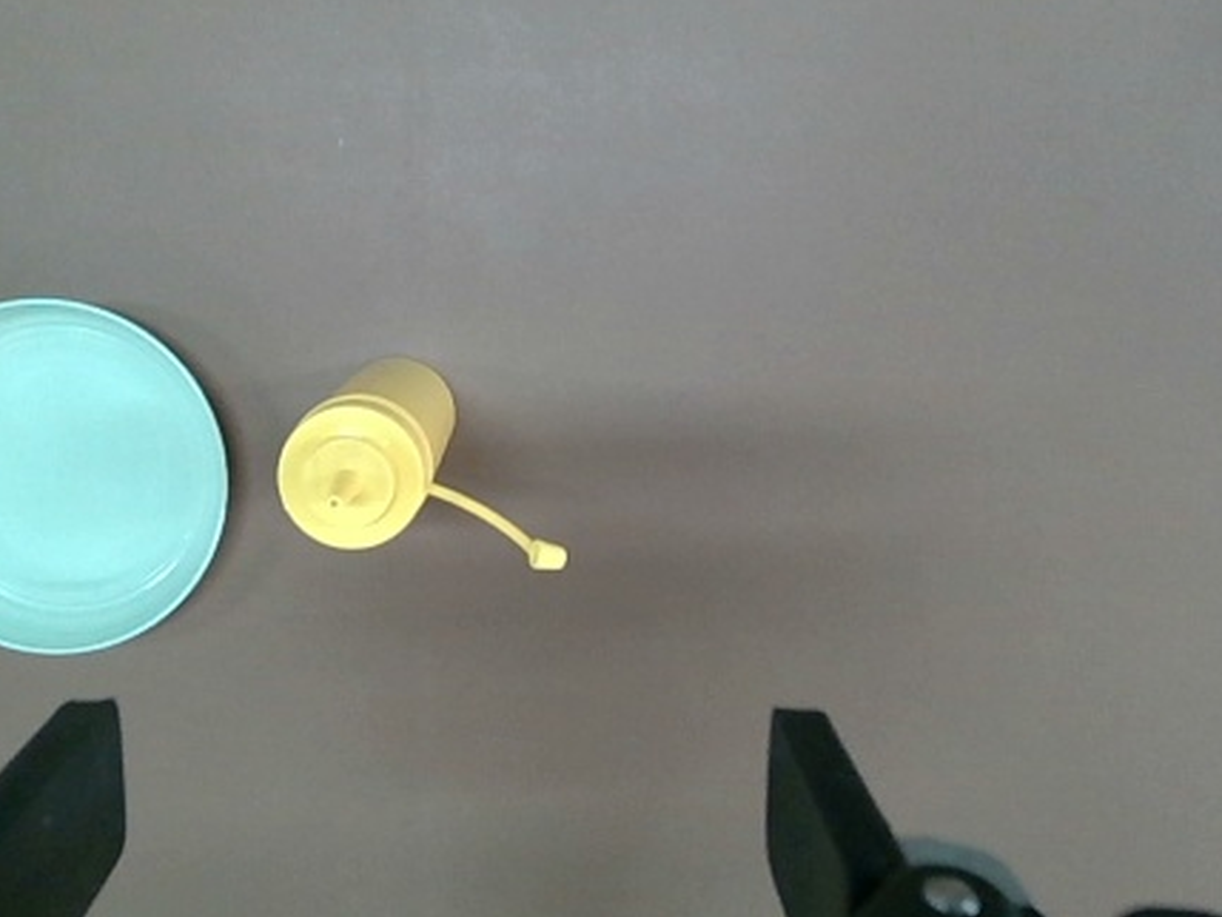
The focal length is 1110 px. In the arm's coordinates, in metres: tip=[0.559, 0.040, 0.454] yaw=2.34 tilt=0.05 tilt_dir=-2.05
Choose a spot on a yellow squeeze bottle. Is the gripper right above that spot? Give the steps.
Yellow squeeze bottle: pixel (360, 465)
Spot straight below the gripper: (515, 389)
Error right in the image: about -0.060 m
Error up in the image: about -0.012 m
Image right, in the arm's axes = (cos(yaw), sin(yaw)) = (cos(2.34), sin(2.34)) = (-0.696, 0.718)
Image up, in the arm's axes = (-sin(yaw), cos(yaw)) = (-0.718, -0.696)
Move = error right * image right + error up * image up = -0.060 * (-0.696, 0.718) + (-0.012) * (-0.718, -0.696) = (0.050, -0.035) m
Goal = tip + move = (0.559, 0.040) + (0.050, -0.035) = (0.609, 0.005) m
Length of the move = sqrt(0.050^2 + (-0.035)^2) = 0.061 m
Lined up (within 0.02 m)? 0.061 >= 0.02, so no
